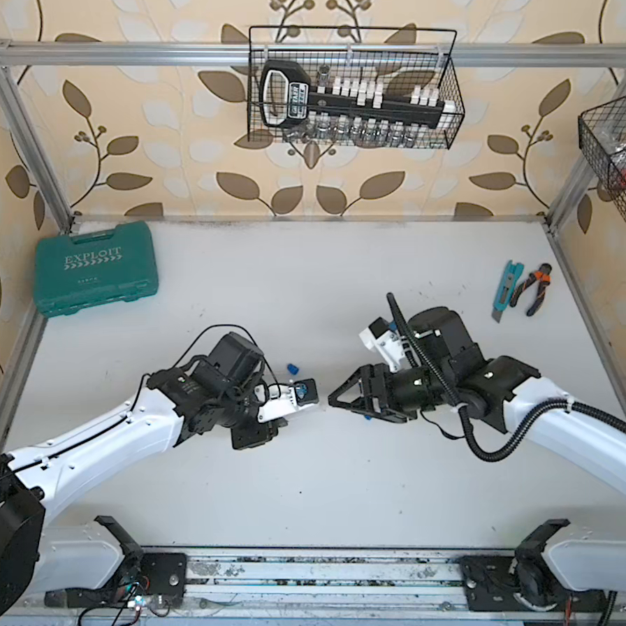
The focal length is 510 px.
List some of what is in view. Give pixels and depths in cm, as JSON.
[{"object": "green plastic tool case", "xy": [80, 268], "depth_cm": 107.4}, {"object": "orange black pliers", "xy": [541, 278], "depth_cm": 109.9}, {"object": "teal utility knife", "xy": [505, 287], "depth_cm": 109.3}, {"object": "aluminium front rail", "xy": [233, 583], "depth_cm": 76.6}, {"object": "black socket holder set", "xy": [287, 92], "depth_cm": 85.1}]
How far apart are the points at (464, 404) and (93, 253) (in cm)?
80.5
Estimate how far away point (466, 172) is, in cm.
116.6
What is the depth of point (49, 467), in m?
0.46
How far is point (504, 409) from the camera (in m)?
0.58
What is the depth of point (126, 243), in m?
1.13
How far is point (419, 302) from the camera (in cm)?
108.6
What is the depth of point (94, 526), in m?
0.65
